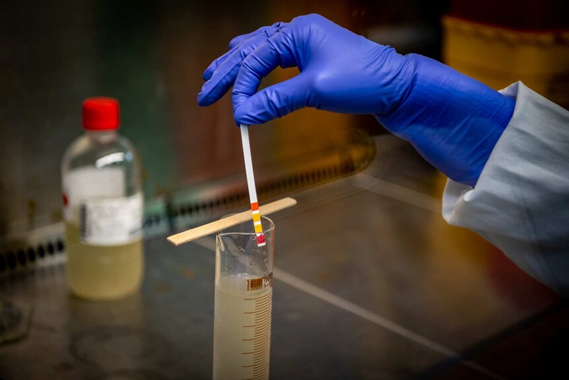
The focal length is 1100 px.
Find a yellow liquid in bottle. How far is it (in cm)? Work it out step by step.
Pixel: (102, 267)
Edges: (67, 258), (141, 278)
Size in the image = √((141 − 67)² + (278 − 258)²) = 77 px
Real size ≈ 7.3 cm
Depth = focal length × real size / size in the image = 1100 × 7.3 / 77 = 104.3 cm
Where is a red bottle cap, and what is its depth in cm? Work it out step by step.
Pixel: (101, 114)
Edges: (83, 114), (118, 114)
Size in the image = 118 − 83 = 35 px
Real size ≈ 3.2 cm
Depth = focal length × real size / size in the image = 1100 × 3.2 / 35 = 100.6 cm
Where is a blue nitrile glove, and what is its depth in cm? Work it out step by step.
Pixel: (364, 88)
Edges: (216, 59), (503, 128)
Size in the image = √((503 − 216)² + (128 − 59)²) = 295 px
Real size ≈ 22.3 cm
Depth = focal length × real size / size in the image = 1100 × 22.3 / 295 = 83.2 cm
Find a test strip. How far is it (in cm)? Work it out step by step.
Pixel: (252, 185)
Edges: (243, 124), (260, 246)
Size in the image = √((260 − 243)² + (246 − 124)²) = 123 px
Real size ≈ 8.7 cm
Depth = focal length × real size / size in the image = 1100 × 8.7 / 123 = 77.8 cm
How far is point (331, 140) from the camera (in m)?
1.29
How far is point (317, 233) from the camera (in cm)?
115.6
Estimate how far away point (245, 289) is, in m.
0.80
